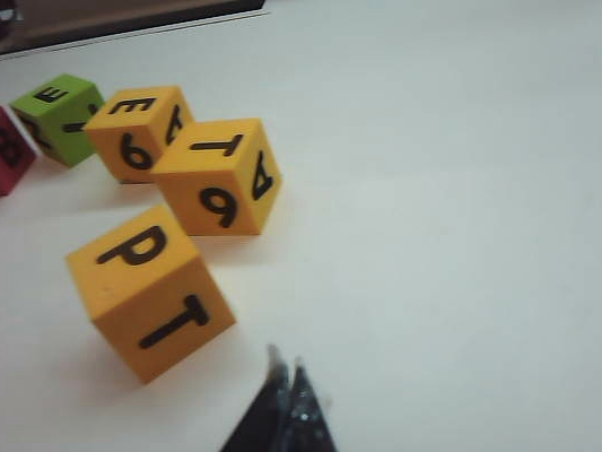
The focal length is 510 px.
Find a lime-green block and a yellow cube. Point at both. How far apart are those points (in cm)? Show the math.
Lime-green block: at (55, 110), depth ≈ 38.6 cm
Yellow cube: at (151, 296), depth ≈ 22.0 cm
Difference across the image ≈ 16.6 cm
Depth difference = 38.6 - 22.0 = 16.6 cm
Straight-line distance = √(difference across the image² + depth difference²) = √(16.6² + 16.6²) = 23.5 cm
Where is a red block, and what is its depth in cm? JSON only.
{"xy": [0, 155], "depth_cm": 39.4}
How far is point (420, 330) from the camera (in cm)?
23.1
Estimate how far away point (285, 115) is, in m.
0.406
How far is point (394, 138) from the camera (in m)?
0.352
